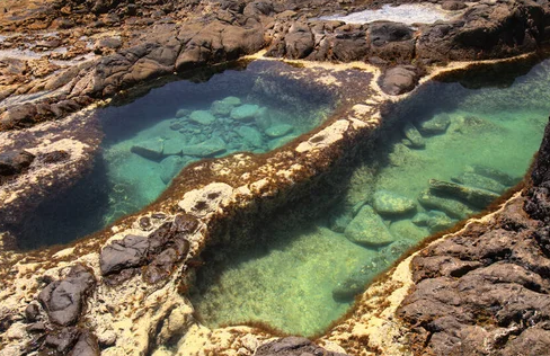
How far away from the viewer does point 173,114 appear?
16139 mm

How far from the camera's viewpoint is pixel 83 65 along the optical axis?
18.3 meters

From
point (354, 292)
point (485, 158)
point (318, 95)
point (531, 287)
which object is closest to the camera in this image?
point (531, 287)

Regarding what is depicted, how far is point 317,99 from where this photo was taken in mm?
15610

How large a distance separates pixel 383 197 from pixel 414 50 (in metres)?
8.33

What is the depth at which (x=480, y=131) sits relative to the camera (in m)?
13.6

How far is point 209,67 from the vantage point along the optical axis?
18.4 meters

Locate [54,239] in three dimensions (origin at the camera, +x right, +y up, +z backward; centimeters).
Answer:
(-534, -149, -1107)

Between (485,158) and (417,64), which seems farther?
(417,64)

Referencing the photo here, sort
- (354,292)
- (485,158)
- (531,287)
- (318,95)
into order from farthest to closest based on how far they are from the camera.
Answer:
1. (318,95)
2. (485,158)
3. (354,292)
4. (531,287)

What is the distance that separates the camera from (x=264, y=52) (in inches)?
746

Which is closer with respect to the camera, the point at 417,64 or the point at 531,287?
the point at 531,287

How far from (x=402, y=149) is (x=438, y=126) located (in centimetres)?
165

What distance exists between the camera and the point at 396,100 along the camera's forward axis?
1420 centimetres

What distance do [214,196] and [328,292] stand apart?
3612 millimetres

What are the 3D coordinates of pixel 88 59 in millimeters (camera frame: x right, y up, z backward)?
(-8282, 5299, -20043)

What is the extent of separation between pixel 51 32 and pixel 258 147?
55.8 ft

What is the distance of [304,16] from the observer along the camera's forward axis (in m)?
22.2

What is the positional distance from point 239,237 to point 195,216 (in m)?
1.15

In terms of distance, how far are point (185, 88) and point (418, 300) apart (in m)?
12.5

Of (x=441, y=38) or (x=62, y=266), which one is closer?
(x=62, y=266)

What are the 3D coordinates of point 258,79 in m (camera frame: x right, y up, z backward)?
(-0.63, 3.86, -17.30)

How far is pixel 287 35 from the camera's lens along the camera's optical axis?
1866 cm
